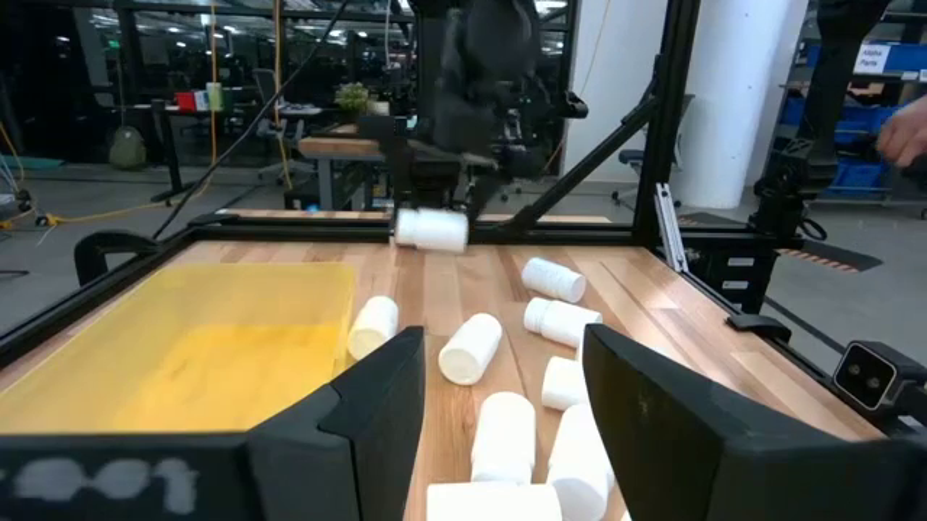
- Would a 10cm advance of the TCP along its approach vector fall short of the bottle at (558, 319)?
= Yes
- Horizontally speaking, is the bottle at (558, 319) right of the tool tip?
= Yes
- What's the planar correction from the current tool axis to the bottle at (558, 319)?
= Right by 7.8cm, down by 15.2cm
